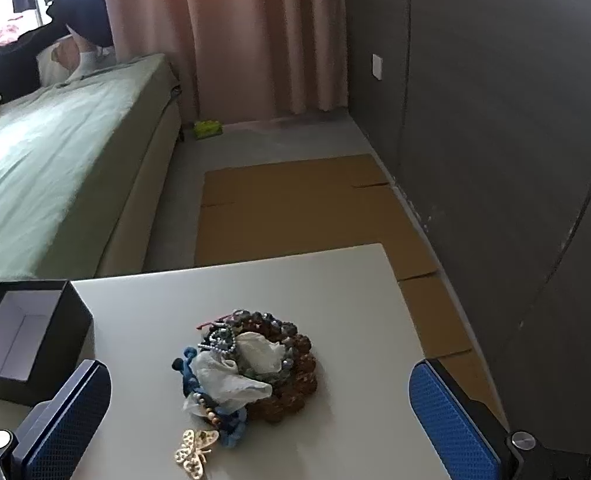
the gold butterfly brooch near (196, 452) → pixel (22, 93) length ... 192.2 cm
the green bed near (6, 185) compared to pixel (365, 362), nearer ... pixel (365, 362)
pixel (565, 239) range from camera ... 47.6 cm
